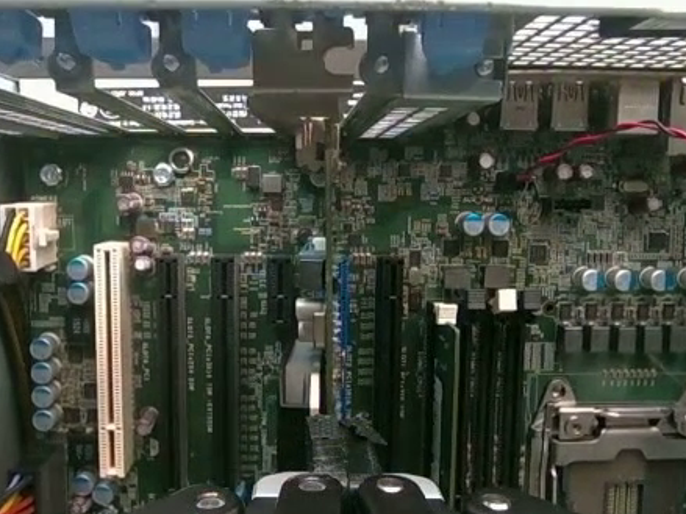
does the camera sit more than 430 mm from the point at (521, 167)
No
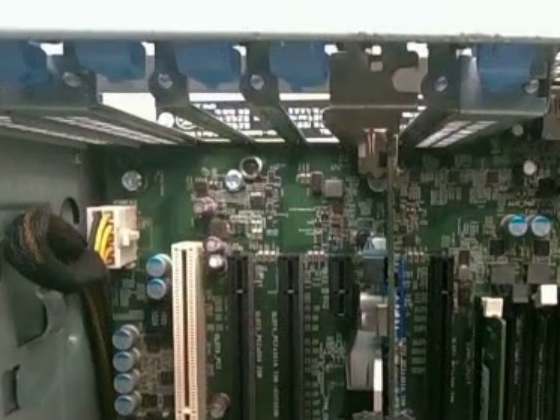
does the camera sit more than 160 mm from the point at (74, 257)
Yes
